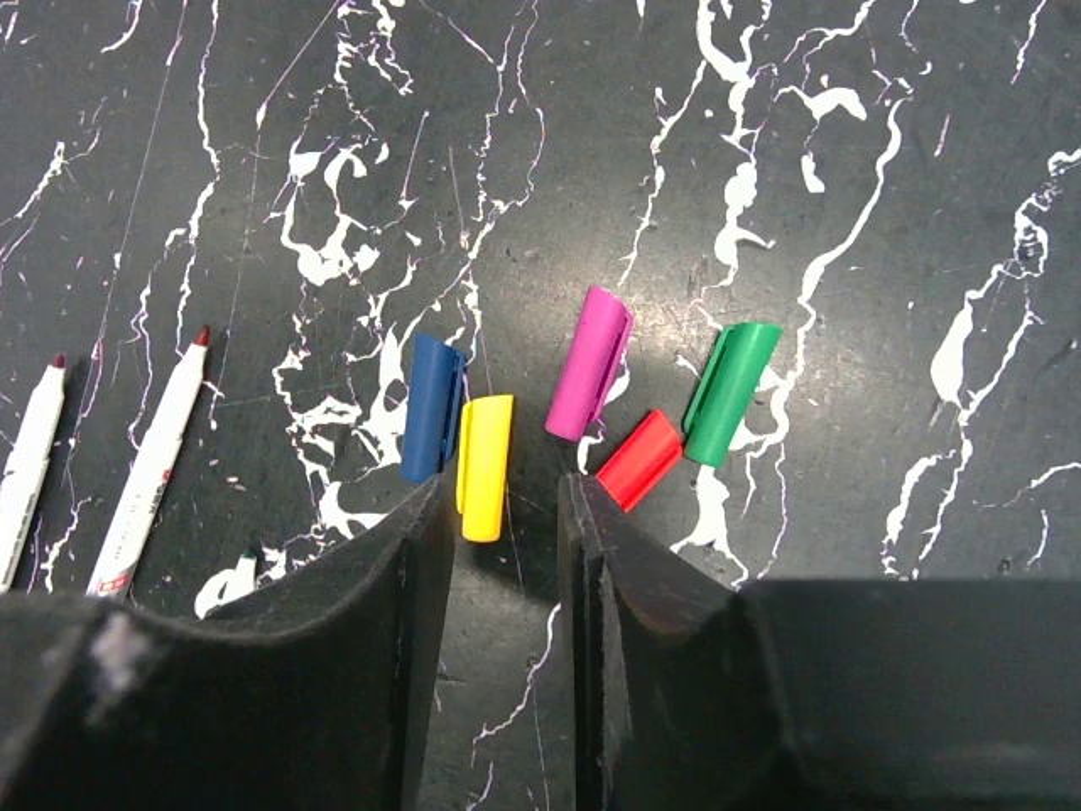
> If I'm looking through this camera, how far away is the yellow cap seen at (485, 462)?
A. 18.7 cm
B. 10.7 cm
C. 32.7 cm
A
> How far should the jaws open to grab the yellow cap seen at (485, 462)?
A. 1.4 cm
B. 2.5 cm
A
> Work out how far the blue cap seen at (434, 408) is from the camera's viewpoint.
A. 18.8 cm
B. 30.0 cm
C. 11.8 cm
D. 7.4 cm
A
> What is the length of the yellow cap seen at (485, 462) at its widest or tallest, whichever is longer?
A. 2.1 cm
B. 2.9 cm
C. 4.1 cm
C
